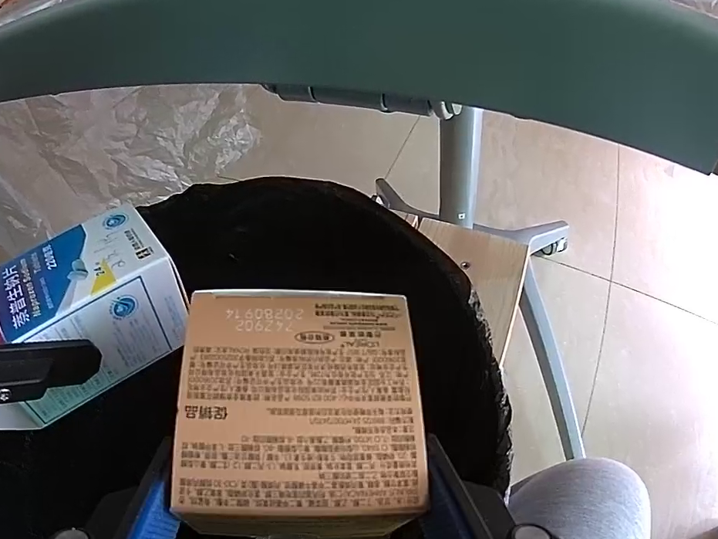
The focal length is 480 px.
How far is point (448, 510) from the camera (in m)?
0.09
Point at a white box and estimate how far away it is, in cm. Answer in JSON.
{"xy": [103, 283], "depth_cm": 14.9}
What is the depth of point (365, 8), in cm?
9.2
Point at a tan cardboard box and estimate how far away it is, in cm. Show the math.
Location: (301, 415)
Endpoints: (178, 411), (422, 418)
Apparent span = √((422 − 178)² + (418 − 411)²) = 244 px
True span ≈ 5.6 cm
Distance from the camera = focal length × true span / apparent span = 480 × 5.6 / 244 = 11.0 cm
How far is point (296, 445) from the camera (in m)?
0.10
